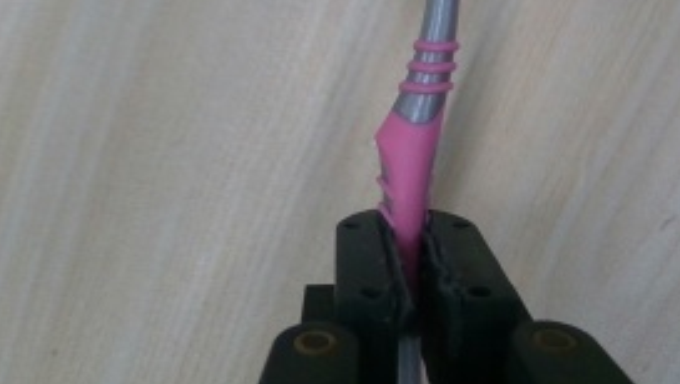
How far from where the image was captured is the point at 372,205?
13.2 centimetres

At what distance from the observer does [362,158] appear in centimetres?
13.1

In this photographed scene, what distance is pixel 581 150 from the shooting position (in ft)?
0.405

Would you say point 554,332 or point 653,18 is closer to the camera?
point 554,332

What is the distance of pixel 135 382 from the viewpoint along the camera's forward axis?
14.3cm

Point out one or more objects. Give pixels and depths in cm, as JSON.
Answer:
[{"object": "toothbrush", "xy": [417, 153], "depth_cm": 9.3}]

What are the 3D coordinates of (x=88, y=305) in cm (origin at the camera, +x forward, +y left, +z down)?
(14.3, 6.6, 3.0)

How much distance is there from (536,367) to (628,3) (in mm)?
94

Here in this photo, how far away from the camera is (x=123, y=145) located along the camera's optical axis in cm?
13.9

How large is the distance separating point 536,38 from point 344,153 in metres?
0.051

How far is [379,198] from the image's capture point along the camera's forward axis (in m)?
0.131

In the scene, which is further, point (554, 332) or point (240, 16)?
point (240, 16)

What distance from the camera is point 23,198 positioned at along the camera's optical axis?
144 mm

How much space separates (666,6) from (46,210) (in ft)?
0.520

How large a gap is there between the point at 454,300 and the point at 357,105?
67mm

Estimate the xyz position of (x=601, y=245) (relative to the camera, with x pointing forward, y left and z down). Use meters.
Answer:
(0.124, -0.061, 0.013)

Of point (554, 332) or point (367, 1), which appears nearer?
point (554, 332)

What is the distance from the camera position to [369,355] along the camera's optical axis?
0.075m
